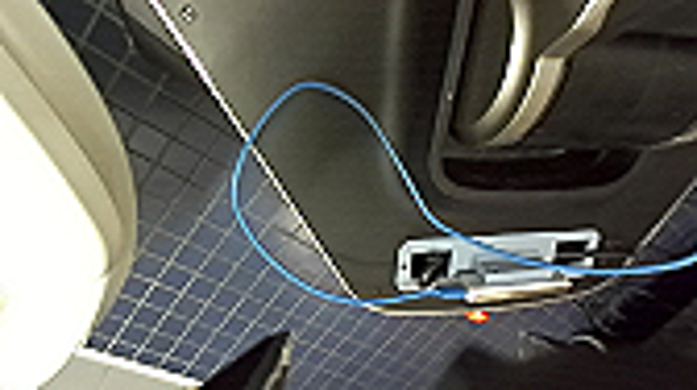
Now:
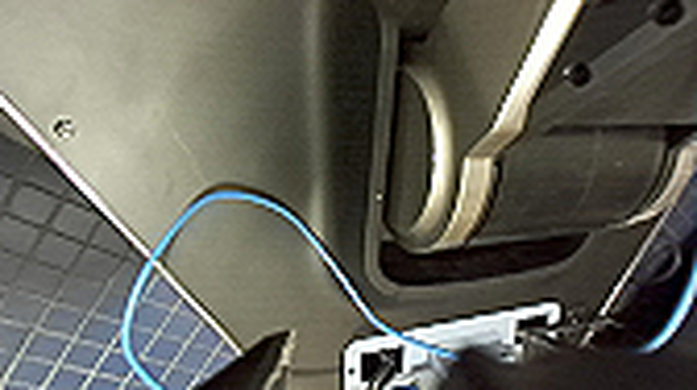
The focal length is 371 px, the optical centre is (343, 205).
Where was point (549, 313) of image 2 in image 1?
[590, 239]
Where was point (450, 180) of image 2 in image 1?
[522, 74]
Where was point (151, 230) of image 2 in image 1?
[250, 113]
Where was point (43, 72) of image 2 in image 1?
out of view
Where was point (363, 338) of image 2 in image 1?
[415, 238]
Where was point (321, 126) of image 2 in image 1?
[401, 30]
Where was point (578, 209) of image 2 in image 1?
[639, 111]
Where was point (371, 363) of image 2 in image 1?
[421, 261]
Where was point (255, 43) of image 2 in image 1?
out of view
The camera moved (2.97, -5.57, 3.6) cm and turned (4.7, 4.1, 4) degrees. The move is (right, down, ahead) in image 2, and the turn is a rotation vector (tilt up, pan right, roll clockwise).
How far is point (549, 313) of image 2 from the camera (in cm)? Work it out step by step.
In image 1: (590, 239)
Lens distortion: small
Without the rotation = (590, 239) rotated by (-4.7, -4.1, -4) degrees = (558, 252)
Parallax in y = 252 − 313 = -61 px
Pixels from centre = 252 − 205 = 47 px
Depth = (focal length × move down − pixels from centre × move ahead) / parallax = (371 × (-5.57) − 47 × 3.6) / (-61) = (-2066.47 − 169.2) / (-61) = -2235.67 / (-61) = 36.7 cm
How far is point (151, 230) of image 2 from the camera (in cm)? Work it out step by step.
In image 1: (250, 113)
Lens distortion: small
Without the rotation = (250, 113) rotated by (-4.7, -4.1, -4) degrees = (218, 151)
Parallax in y = 151 − 230 = -79 px
Pixels from centre = 151 − 205 = -54 px
Depth = (focal length × move down − pixels from centre × move ahead) / parallax = (371 × (-5.57) − (-54) × 3.6) / (-79) = (-2066.47 − (-194.4)) / (-79) = -1872.07 / (-79) = 23.7 cm
